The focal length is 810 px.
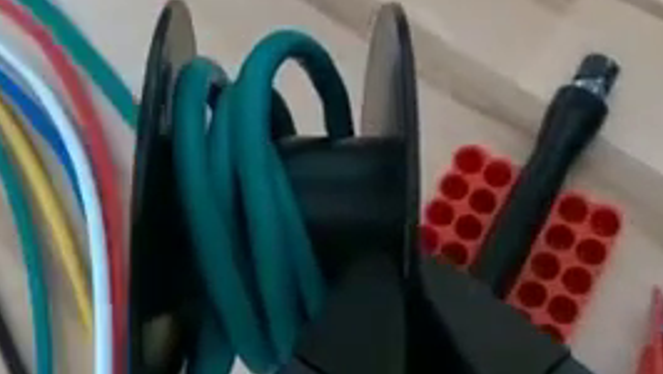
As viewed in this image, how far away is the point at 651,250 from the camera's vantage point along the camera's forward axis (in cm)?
20.8

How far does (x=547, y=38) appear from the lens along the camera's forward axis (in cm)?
23.1

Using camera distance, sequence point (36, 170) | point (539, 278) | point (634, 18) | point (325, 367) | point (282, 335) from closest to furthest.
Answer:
point (325, 367), point (282, 335), point (539, 278), point (634, 18), point (36, 170)

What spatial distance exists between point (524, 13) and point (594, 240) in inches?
2.91

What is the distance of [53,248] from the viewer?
246 millimetres

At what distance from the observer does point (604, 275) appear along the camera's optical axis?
0.685 ft

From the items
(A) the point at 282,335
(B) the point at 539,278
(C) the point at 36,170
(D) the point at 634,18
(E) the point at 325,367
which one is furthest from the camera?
(C) the point at 36,170

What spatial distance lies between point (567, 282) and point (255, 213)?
11.3 cm

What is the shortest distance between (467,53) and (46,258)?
0.140m

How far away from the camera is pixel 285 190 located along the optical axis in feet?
0.369

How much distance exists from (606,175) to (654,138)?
16mm

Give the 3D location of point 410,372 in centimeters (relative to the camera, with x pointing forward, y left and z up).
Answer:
(8.9, -0.9, -2.0)

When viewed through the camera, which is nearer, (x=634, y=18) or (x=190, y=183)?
(x=190, y=183)

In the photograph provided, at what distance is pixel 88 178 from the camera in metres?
0.241

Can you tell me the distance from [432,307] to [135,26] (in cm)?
20.3

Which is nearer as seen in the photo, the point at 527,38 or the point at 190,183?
the point at 190,183

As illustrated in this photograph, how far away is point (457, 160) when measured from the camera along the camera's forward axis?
0.212m

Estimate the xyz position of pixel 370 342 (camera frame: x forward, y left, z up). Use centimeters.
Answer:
(7.8, -0.4, -1.5)

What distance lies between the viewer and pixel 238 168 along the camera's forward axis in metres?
0.113

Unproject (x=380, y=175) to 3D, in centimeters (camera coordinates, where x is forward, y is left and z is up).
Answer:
(11.5, -0.7, 0.2)

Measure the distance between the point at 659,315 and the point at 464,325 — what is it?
12.4 cm

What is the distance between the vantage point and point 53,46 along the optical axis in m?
0.268

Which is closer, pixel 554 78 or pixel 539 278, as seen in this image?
pixel 539 278
